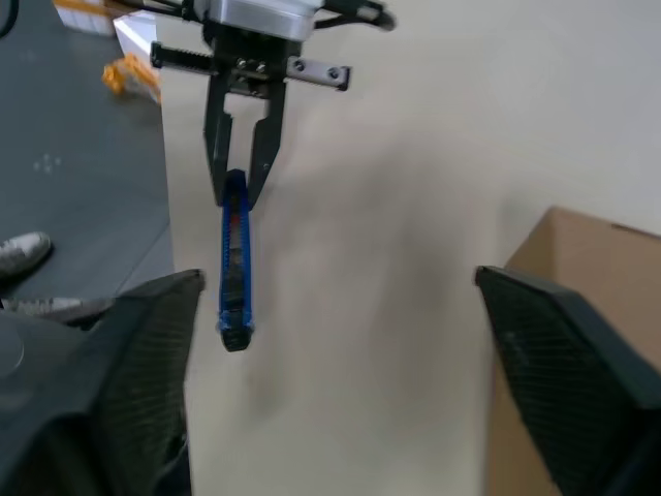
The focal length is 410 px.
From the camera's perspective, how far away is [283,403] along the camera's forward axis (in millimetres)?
183

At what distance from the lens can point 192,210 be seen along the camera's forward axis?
24.7 cm

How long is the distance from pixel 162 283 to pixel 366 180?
20.1 cm

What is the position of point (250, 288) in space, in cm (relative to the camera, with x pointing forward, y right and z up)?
(18.9, -3.4, -2.0)

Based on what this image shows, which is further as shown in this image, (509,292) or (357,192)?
(357,192)

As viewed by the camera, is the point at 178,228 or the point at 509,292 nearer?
the point at 509,292

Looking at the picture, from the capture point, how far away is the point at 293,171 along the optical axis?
27.0 centimetres

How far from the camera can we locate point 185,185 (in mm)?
258

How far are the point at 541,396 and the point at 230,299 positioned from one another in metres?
0.138

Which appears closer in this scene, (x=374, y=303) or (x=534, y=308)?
(x=534, y=308)

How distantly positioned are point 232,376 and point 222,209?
0.103 m

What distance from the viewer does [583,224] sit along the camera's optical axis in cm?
17.8

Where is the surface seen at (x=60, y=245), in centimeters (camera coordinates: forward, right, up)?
(109.7, -71.7, 0.3)

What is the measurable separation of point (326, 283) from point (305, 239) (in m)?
0.032

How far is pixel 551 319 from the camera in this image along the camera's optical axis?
0.236 feet

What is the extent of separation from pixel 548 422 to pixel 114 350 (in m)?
0.074

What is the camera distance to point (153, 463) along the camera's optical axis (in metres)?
0.068

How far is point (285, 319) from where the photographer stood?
207mm

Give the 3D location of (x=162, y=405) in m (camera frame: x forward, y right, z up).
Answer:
(0.073, -0.029, -0.029)

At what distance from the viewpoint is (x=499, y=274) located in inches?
3.66

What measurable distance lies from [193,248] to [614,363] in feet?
0.679
